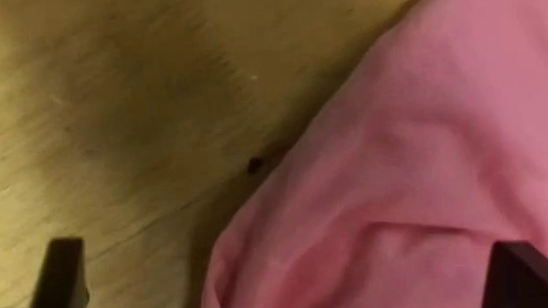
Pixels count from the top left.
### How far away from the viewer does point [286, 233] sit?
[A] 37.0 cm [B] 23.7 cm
[B] 23.7 cm

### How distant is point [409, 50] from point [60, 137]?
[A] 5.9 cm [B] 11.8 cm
[B] 11.8 cm

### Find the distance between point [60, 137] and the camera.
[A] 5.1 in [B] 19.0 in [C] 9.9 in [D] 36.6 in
[C] 9.9 in

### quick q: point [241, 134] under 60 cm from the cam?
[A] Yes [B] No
[A] Yes

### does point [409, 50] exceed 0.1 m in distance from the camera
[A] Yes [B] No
[A] Yes

